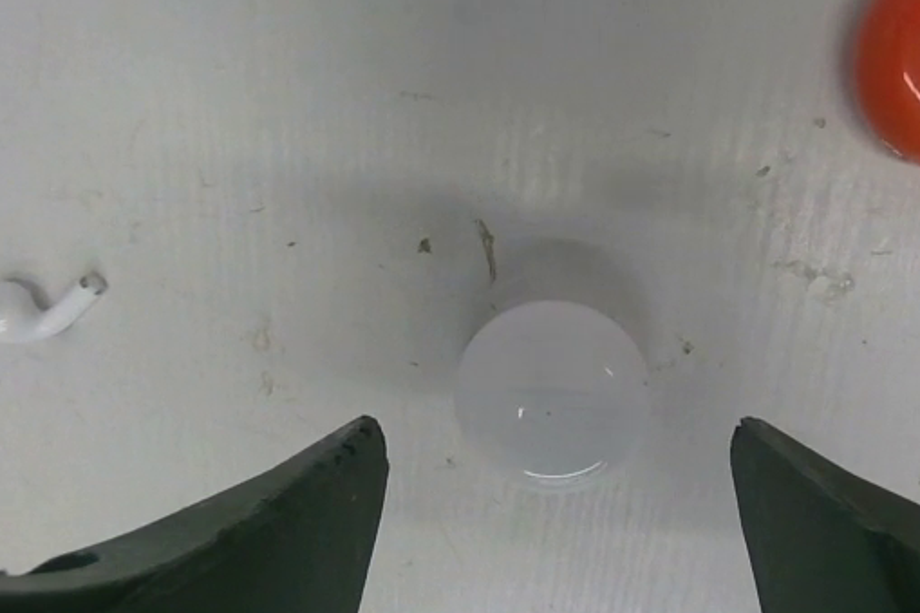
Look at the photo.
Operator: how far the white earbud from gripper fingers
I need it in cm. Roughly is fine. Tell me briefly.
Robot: About 16 centimeters from the white earbud.
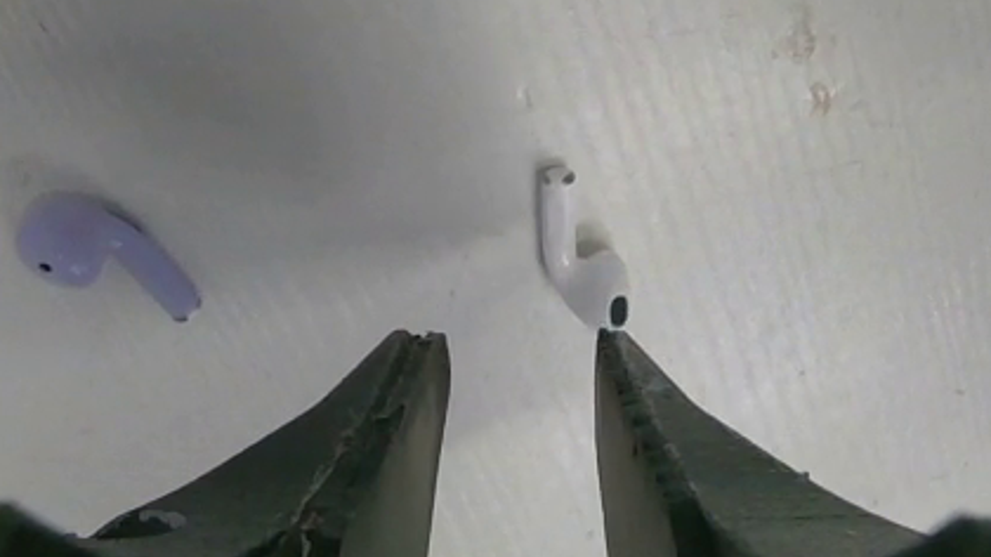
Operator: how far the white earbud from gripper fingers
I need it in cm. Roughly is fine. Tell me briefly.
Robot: About 4 centimeters from the white earbud.
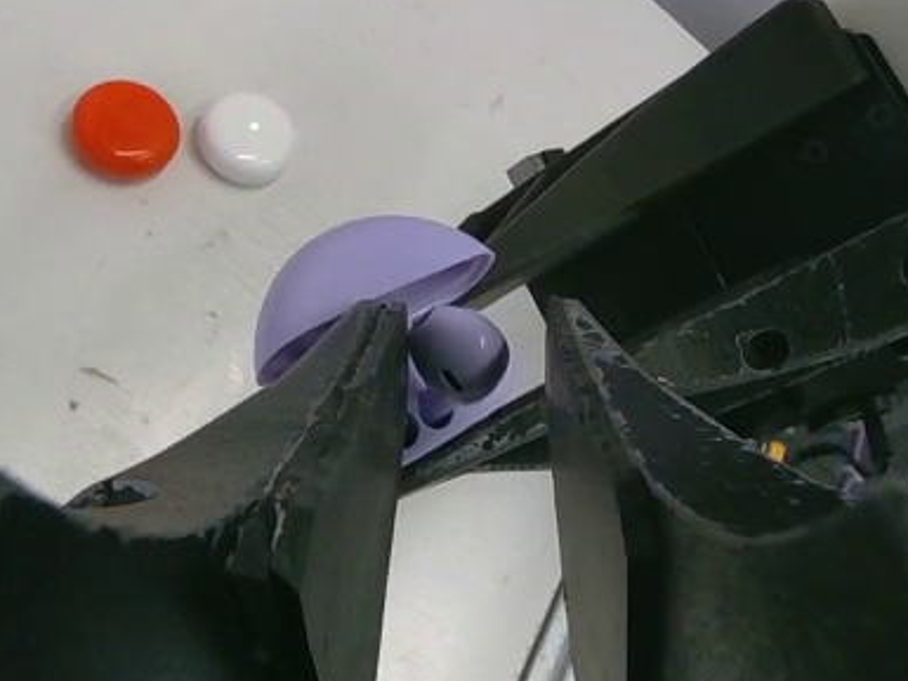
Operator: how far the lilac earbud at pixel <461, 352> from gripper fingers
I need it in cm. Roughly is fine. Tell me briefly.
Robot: About 2 centimeters from the lilac earbud at pixel <461, 352>.
